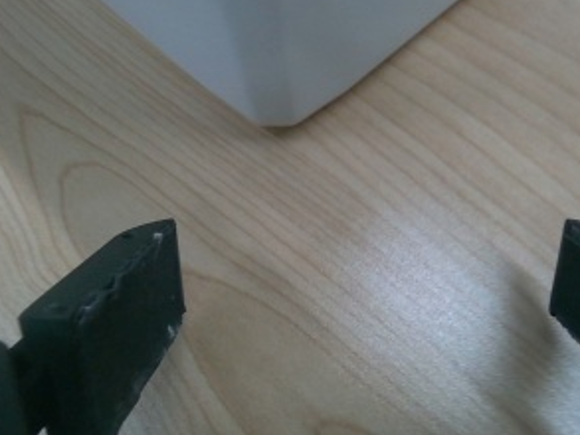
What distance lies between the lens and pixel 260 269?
0.112 metres

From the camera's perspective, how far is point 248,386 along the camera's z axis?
3.97 inches

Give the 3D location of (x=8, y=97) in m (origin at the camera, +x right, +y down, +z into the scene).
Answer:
(-0.090, -0.039, 0.145)

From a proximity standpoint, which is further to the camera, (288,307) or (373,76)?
(373,76)

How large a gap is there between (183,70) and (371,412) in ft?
0.382

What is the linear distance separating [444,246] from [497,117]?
46 mm

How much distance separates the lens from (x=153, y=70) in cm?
14.4

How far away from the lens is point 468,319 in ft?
0.332

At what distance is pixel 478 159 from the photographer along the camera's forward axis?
11.8 centimetres

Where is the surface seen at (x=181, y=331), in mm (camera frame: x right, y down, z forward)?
(-26, 28, 108)

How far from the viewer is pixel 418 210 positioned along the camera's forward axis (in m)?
0.114

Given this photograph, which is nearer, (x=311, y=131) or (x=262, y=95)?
(x=262, y=95)

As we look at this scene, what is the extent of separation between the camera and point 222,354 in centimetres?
10.4

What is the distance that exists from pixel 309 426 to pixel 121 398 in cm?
4.4

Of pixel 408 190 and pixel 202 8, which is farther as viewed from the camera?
pixel 408 190

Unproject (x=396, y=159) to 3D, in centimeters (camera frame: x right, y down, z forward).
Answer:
(3.1, -1.7, 12.1)

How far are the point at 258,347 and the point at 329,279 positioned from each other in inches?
0.93

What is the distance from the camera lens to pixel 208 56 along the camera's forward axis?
0.352 ft

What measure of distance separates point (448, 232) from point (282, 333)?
5.0 centimetres

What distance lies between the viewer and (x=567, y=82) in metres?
0.126

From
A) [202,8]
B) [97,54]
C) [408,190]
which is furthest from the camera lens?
[97,54]

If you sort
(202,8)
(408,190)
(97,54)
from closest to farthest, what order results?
(202,8), (408,190), (97,54)

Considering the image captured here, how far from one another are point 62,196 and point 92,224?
14mm
